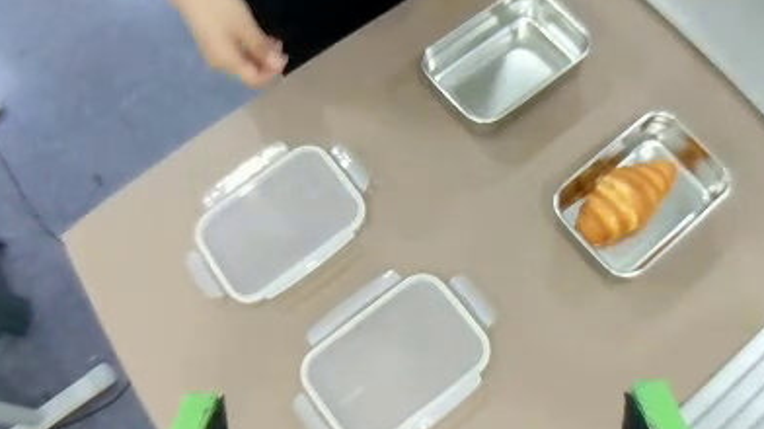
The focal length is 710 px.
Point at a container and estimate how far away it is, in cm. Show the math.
Location: (521, 43)
Edges: (447, 98), (566, 10)
Apparent size = √((566 - 447)² + (98 - 10)²) = 148 px
Physical size ≈ 18.4 cm
Depth = focal length · physical size / apparent size = 710 · 18.4 / 148 = 88.3 cm
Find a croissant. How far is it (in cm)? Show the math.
Location: (630, 194)
Edges: (603, 175), (647, 220)
Apparent size = √((647 - 603)² + (220 - 175)²) = 63 px
Physical size ≈ 6.8 cm
Depth = focal length · physical size / apparent size = 710 · 6.8 / 63 = 76.6 cm
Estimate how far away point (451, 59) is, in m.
0.852
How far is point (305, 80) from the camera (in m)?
0.873
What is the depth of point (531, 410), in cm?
71.6
